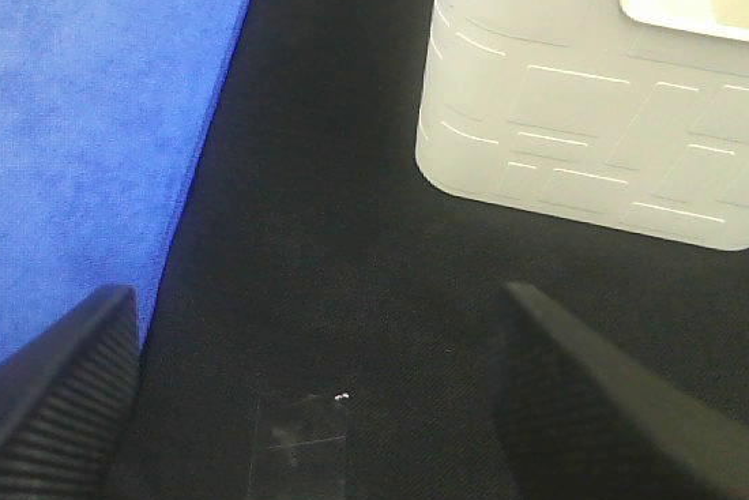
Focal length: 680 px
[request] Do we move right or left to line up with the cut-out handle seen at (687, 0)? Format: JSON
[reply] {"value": "right"}
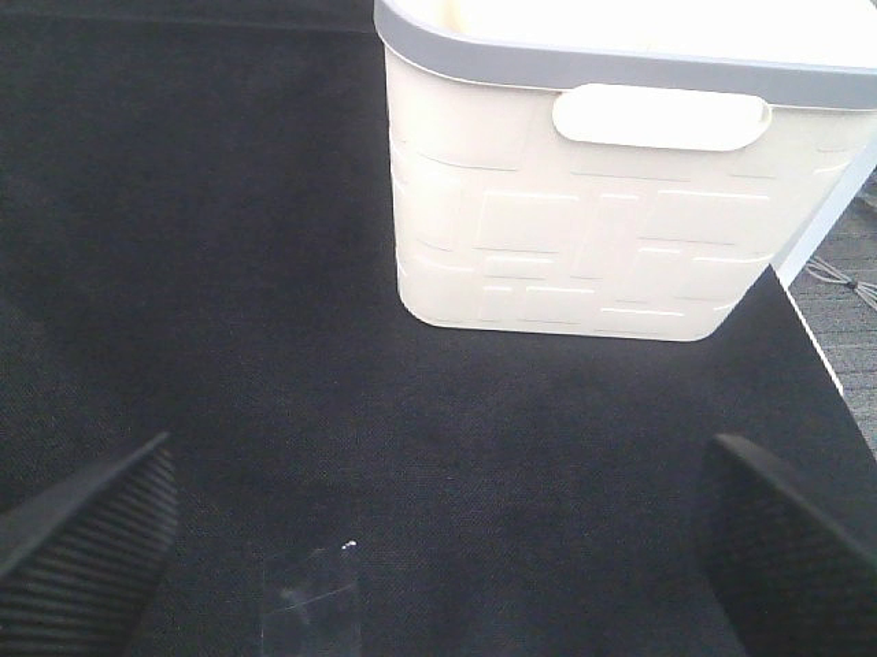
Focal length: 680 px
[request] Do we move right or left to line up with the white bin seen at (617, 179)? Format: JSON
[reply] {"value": "right"}
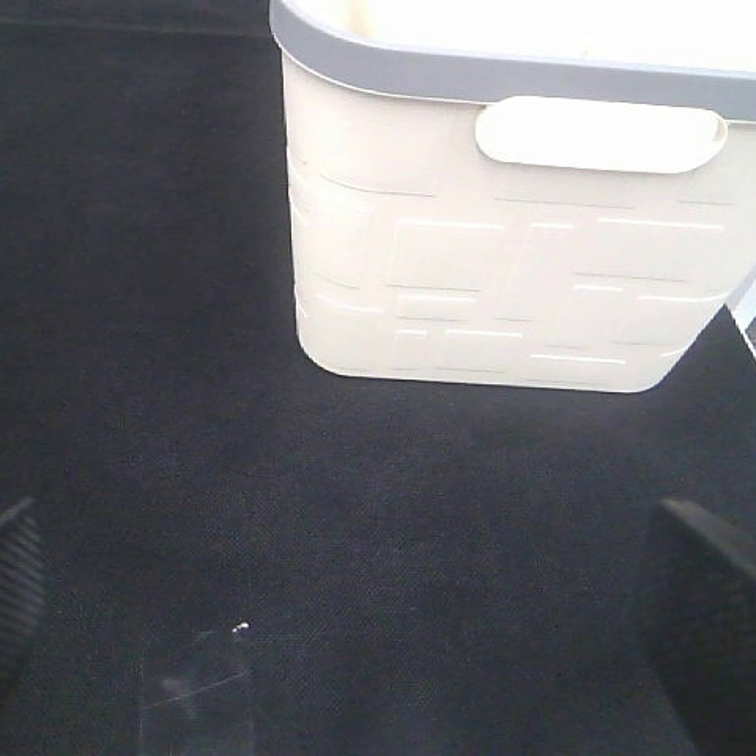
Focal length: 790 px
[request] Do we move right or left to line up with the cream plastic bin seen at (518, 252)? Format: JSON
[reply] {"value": "right"}
